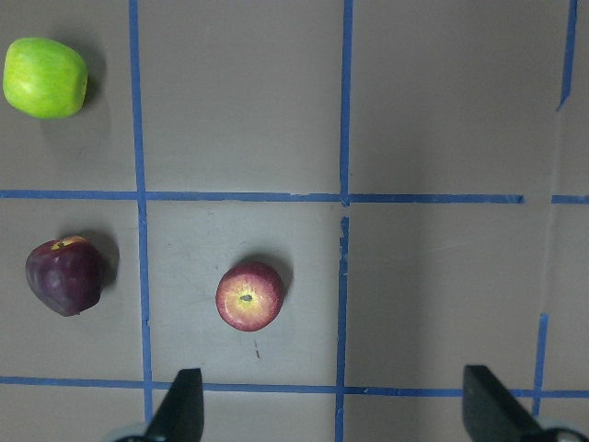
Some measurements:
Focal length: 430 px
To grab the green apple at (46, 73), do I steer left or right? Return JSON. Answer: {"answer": "left"}
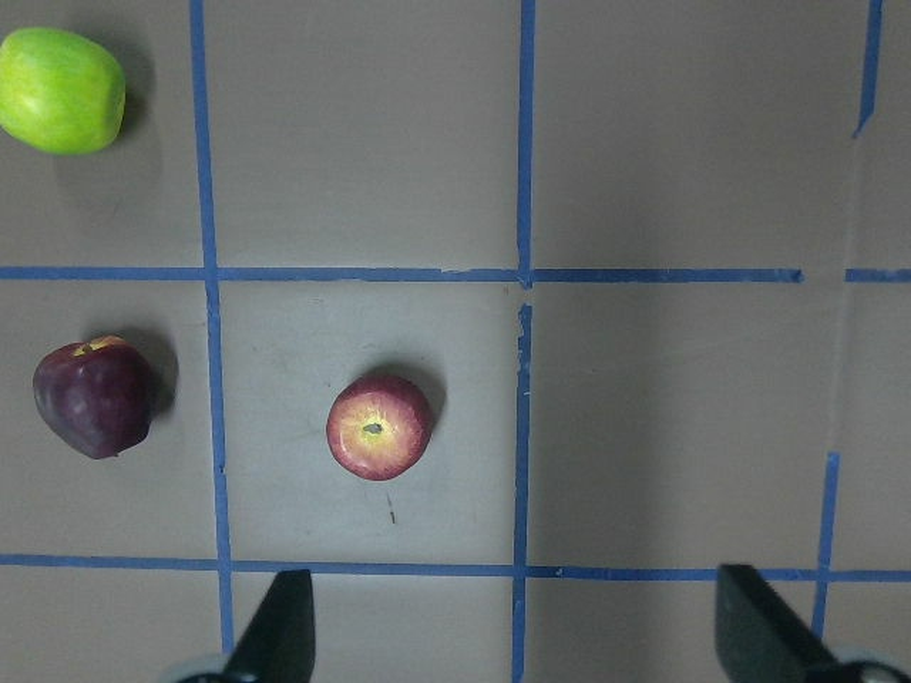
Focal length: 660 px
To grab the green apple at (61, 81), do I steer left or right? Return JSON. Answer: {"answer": "left"}
